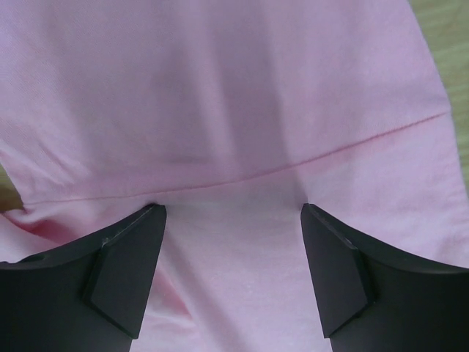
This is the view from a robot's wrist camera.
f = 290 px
The axial distance from the jaws to the pink cloth located at column 229, row 113 is 28 mm.
